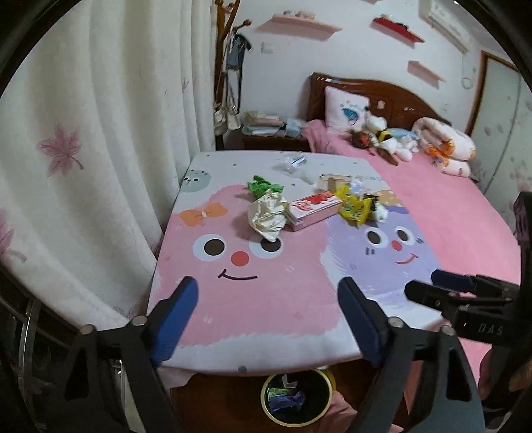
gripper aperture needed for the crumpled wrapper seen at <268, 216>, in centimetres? 7.7
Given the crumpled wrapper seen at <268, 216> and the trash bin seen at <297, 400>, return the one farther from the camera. trash bin
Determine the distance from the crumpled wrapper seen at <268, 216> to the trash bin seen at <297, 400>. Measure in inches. 28.6
